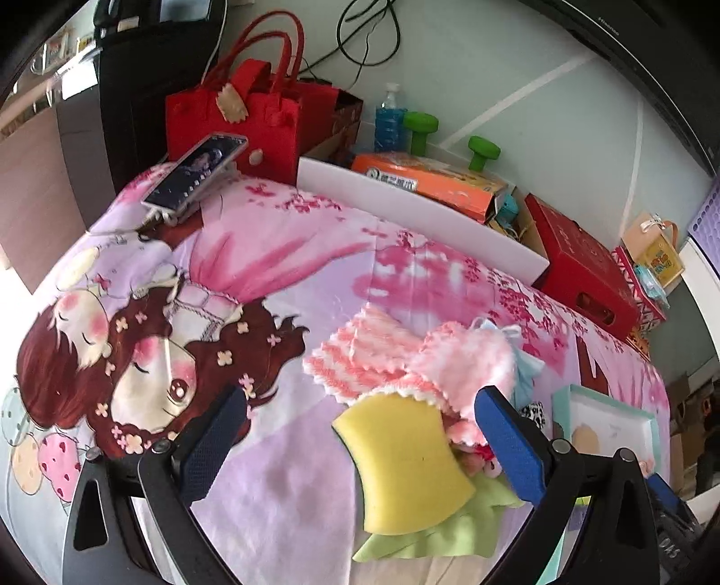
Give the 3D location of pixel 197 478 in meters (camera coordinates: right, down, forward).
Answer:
(-0.049, 0.051, 0.062)

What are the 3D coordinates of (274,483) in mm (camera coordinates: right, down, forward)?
(-56, 116, 151)

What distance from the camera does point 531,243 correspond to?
0.414 m

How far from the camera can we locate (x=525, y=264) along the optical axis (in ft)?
1.180

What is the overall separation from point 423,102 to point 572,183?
1.341 feet

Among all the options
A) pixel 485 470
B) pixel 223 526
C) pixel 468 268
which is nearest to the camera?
pixel 223 526

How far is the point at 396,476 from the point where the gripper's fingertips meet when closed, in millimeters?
72

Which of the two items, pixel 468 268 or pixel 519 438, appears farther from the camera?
pixel 468 268

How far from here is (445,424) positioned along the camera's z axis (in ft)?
0.593

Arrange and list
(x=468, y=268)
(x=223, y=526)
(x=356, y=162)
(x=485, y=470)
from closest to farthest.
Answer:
(x=223, y=526)
(x=485, y=470)
(x=468, y=268)
(x=356, y=162)

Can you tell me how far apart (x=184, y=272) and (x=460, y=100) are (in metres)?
0.606

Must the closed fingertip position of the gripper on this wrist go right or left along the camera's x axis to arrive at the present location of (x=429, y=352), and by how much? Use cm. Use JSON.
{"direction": "right", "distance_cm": 5.0}

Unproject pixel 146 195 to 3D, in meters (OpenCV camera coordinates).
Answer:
(-0.269, -0.144, 0.252)

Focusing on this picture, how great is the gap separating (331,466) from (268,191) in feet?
1.098

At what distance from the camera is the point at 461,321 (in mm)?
278

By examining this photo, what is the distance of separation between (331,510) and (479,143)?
2.081 ft

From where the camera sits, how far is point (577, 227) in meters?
0.510

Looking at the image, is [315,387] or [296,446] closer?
[296,446]

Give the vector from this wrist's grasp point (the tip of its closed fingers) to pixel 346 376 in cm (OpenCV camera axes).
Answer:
(-0.9, 1.6, 7.4)

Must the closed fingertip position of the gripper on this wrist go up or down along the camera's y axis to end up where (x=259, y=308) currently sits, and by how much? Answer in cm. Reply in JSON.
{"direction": "up", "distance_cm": 3.6}

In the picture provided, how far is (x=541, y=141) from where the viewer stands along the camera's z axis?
43.9 cm

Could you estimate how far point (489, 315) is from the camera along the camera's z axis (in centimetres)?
29.4

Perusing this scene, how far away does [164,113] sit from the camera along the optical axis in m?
0.306

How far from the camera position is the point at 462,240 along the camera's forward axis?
36.3 cm

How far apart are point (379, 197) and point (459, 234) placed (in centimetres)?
12.2

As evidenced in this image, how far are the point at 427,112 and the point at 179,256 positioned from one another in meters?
0.563

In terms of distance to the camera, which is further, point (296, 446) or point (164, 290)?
point (164, 290)
